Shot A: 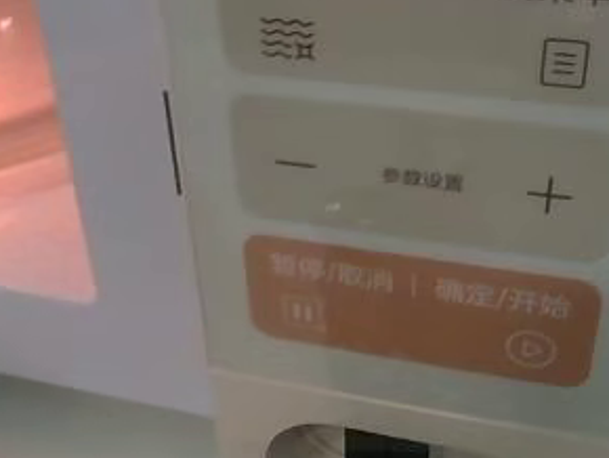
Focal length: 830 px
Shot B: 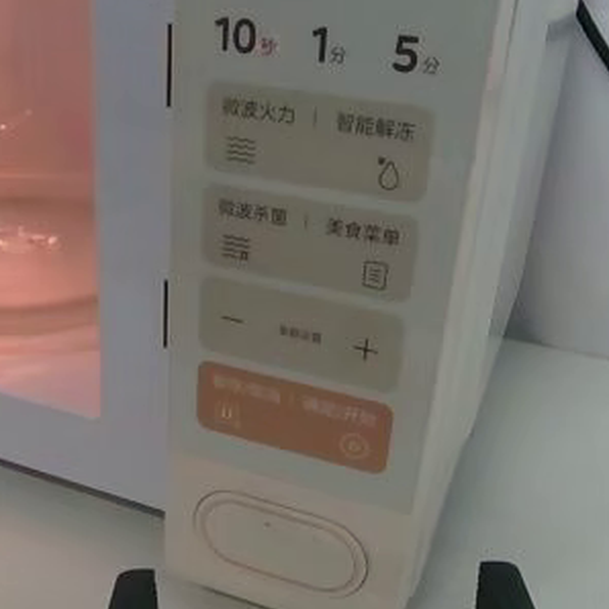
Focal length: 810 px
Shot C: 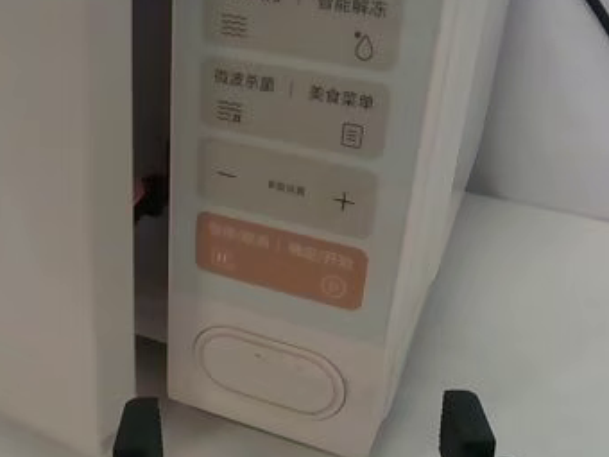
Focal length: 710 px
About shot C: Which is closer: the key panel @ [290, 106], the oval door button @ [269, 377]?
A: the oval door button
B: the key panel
B
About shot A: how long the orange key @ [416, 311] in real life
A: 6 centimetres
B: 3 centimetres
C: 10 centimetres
A
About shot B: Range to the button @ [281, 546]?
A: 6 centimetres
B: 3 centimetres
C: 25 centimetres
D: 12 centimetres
C
